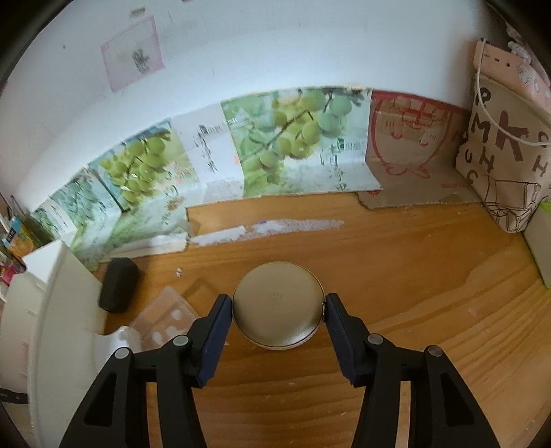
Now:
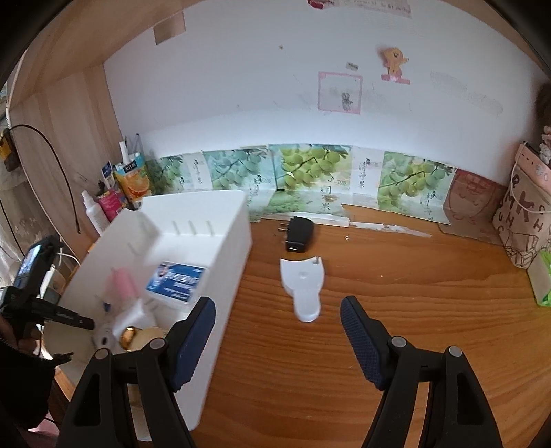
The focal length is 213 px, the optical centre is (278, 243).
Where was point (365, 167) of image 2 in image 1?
[205, 139]
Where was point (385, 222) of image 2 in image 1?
[249, 221]
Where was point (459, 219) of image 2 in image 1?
[399, 173]
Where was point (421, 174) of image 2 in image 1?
[305, 116]
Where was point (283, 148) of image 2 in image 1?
[101, 161]
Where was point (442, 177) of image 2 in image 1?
[346, 111]
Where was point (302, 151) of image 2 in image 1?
[119, 155]
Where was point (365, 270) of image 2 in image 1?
hidden
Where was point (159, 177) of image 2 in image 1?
[43, 231]
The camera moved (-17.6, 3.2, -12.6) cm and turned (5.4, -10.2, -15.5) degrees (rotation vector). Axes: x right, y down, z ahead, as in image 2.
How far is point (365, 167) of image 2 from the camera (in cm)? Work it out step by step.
Same point in image 1: (205, 139)
Lens distortion: too large to triangulate
Depth by eye ~ 35.7 cm
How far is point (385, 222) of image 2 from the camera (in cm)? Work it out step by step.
Same point in image 1: (249, 221)
Lens distortion: too large to triangulate
Depth by eye ~ 34.3 cm
